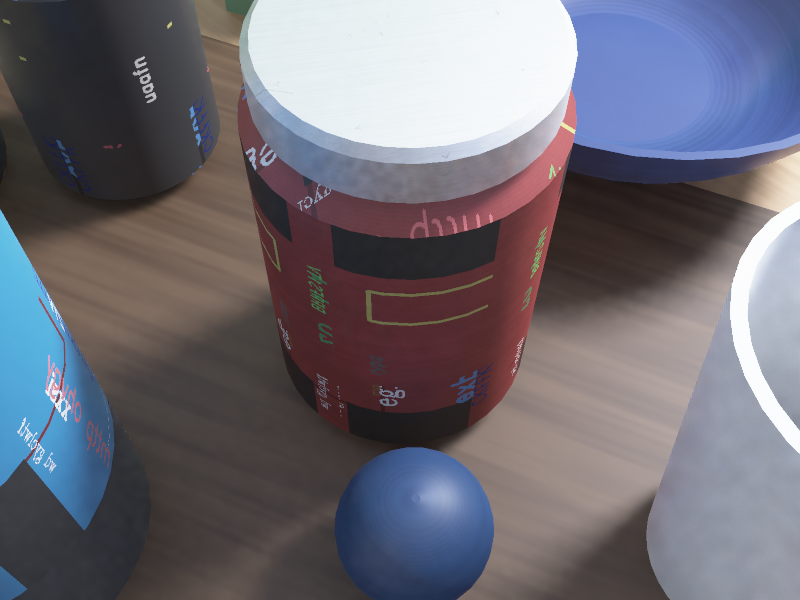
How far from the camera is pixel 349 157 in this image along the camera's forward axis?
0.16 metres

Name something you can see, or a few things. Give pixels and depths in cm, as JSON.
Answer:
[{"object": "jar", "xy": [405, 196], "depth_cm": 16.9}]

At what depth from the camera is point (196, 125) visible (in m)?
0.30

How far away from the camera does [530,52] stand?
0.17m

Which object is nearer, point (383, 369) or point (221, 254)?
point (383, 369)

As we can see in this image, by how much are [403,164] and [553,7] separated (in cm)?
5.1

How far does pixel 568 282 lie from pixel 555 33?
126 mm

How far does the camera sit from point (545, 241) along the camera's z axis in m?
0.21

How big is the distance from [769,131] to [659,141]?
0.119 feet

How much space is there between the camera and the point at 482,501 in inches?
8.62

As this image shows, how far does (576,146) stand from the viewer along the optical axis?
0.853ft

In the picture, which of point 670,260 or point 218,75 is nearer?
point 670,260

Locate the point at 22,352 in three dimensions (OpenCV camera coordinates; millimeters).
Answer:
(-68, 9, 163)

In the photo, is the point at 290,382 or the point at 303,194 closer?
the point at 303,194

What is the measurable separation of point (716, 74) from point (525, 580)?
0.21 meters

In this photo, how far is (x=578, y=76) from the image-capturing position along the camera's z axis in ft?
1.11

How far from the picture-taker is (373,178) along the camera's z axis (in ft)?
0.54

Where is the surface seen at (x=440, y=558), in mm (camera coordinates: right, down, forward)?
(9, 59, 208)
